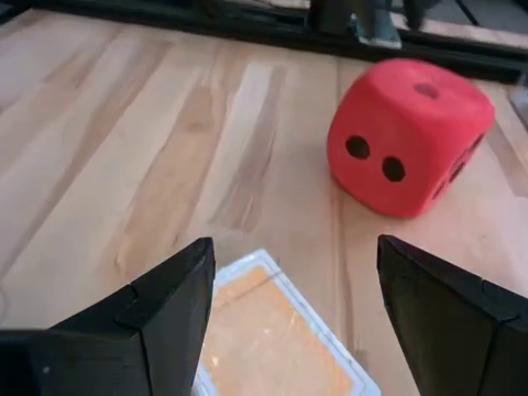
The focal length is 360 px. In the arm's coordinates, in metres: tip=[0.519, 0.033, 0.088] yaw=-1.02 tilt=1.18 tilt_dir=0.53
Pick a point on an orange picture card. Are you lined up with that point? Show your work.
Orange picture card: at (261, 341)
Where the gripper would land if lowered vertically: (281, 357)
Error right in the image: about -0.009 m
Error up in the image: about 0.007 m
Image right, in the arm's axes = (cos(yaw), sin(yaw)) = (cos(-1.02), sin(-1.02)) = (0.523, -0.852)
Image up, in the arm's axes = (-sin(yaw), cos(yaw)) = (0.852, 0.523)
Move = error right * image right + error up * image up = -0.009 * (0.523, -0.852) + 0.007 * (0.852, 0.523) = (0.001, 0.011) m
Target = tip + move = (0.519, 0.033) + (0.001, 0.011) = (0.520, 0.044) m
Distance to move = sqrt(0.001^2 + 0.011^2) = 0.011 m
Lined up (within 0.02 m)? 0.011 < 0.02, so yes
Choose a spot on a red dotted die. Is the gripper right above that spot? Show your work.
Red dotted die: at (408, 132)
Where the gripper would land if lowered vertically: (281, 357)
Error right in the image: about 0.071 m
Error up in the image: about 0.108 m
Image right, in the arm's axes = (cos(yaw), sin(yaw)) = (cos(-1.02), sin(-1.02)) = (0.523, -0.852)
Image up, in the arm's axes = (-sin(yaw), cos(yaw)) = (0.852, 0.523)
Move = error right * image right + error up * image up = 0.071 * (0.523, -0.852) + 0.108 * (0.852, 0.523) = (0.129, -0.004) m
Target = tip + move = (0.519, 0.033) + (0.129, -0.004) = (0.648, 0.029) m
Distance to move = sqrt(0.129^2 + (-0.004)^2) = 0.129 m
Lined up (within 0.02 m)? 0.129 >= 0.02, so no
